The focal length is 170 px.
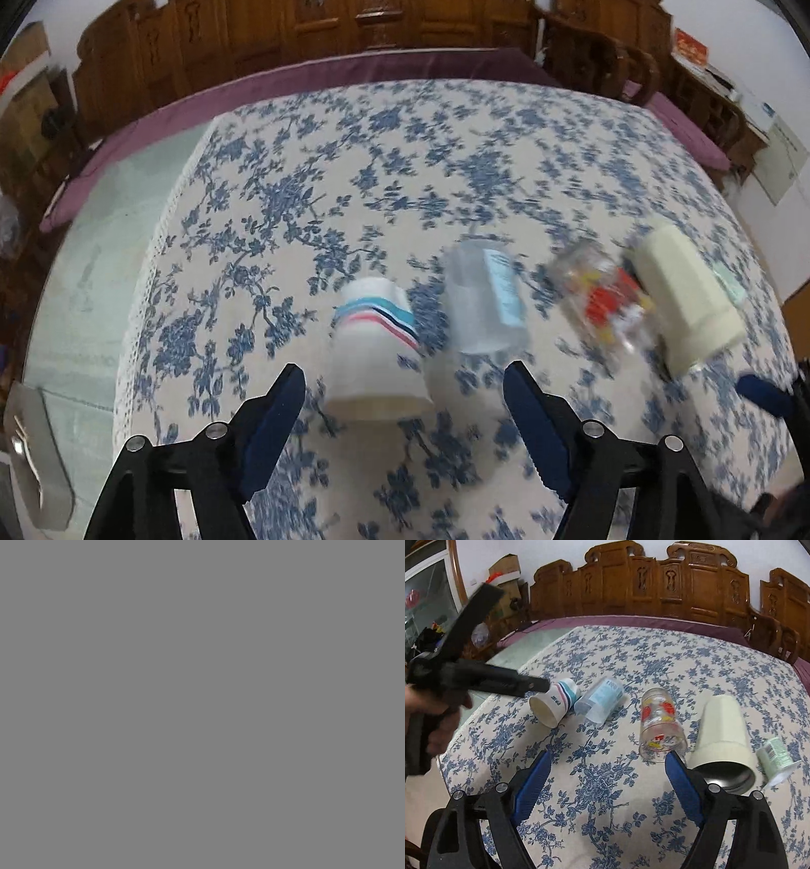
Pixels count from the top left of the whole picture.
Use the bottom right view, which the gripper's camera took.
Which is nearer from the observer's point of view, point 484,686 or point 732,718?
point 484,686

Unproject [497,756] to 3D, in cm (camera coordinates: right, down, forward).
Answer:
(-21.6, 10.0, 27.2)

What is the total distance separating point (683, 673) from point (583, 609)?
1.33m

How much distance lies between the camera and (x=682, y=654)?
444mm

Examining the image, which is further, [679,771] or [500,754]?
[500,754]

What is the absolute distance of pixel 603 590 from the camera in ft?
3.92

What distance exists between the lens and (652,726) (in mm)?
207

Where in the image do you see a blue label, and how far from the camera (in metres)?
(599, 702), 0.267 metres

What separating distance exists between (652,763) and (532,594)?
2106 millimetres

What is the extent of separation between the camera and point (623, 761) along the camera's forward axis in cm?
24.1

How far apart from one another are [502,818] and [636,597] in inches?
55.27

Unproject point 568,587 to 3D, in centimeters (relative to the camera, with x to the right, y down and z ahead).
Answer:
(-36.6, -111.8, 130.9)

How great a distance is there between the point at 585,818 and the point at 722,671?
445 mm

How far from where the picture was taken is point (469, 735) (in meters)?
0.33

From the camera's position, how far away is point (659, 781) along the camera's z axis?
0.21 meters

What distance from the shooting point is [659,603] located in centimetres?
105.4

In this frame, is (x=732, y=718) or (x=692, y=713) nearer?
(x=732, y=718)

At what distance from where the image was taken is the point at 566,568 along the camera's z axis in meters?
1.21
